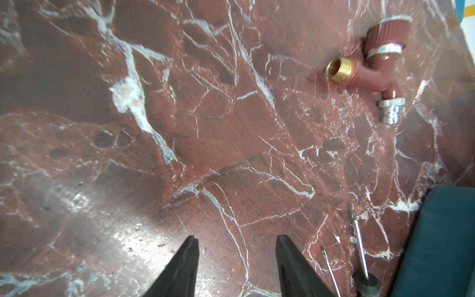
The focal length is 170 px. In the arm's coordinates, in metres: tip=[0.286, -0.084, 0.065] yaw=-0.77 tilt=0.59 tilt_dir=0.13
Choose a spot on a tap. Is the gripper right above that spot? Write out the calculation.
Tap: at (360, 74)
Where the gripper would land: (213, 208)
Gap right in the image: about 0.149 m
Gap up in the image: about 0.119 m
Image right, in the arm's axes = (cos(yaw), sin(yaw)) = (cos(-0.77), sin(-0.77)) = (0.718, -0.696)
Image up, in the arm's axes = (-sin(yaw), cos(yaw)) = (0.696, 0.718)
Move = gap right * image right + gap up * image up = 0.149 * (0.718, -0.696) + 0.119 * (0.696, 0.718) = (0.190, -0.018) m
Target = tip + move = (0.286, -0.084) + (0.190, -0.018) = (0.476, -0.102) m
Distance to move = sqrt(0.190^2 + (-0.018)^2) = 0.191 m
Lined up (within 0.02 m)? 0.191 >= 0.02, so no
